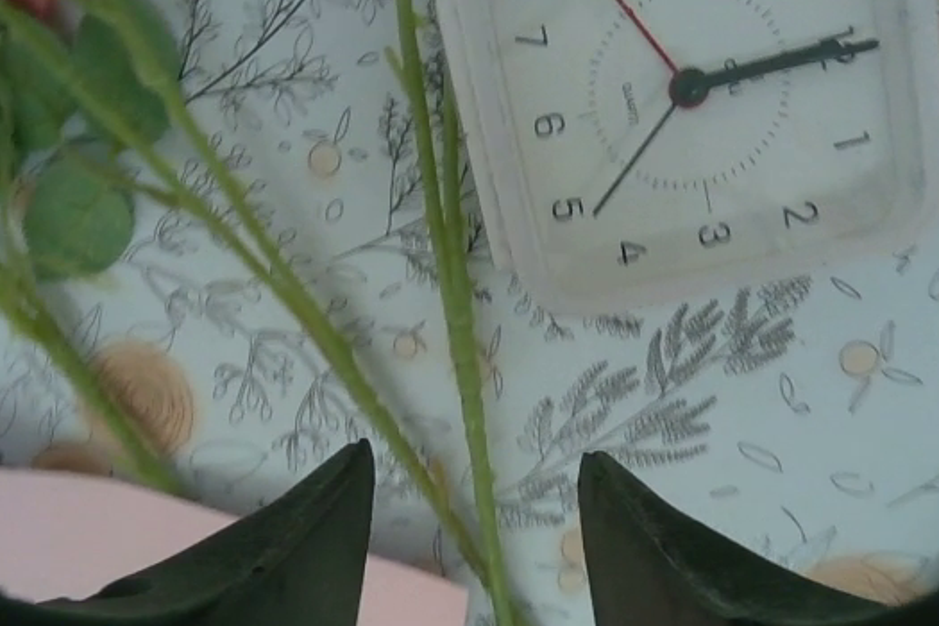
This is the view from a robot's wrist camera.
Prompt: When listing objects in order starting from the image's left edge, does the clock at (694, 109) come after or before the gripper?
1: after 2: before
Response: 1: after

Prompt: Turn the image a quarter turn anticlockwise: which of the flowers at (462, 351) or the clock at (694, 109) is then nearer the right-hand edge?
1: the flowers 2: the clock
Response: 1: the flowers

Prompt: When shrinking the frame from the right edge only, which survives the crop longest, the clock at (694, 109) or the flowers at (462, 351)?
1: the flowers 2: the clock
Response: 1: the flowers

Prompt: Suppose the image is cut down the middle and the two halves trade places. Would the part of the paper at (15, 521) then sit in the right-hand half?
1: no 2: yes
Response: 2: yes

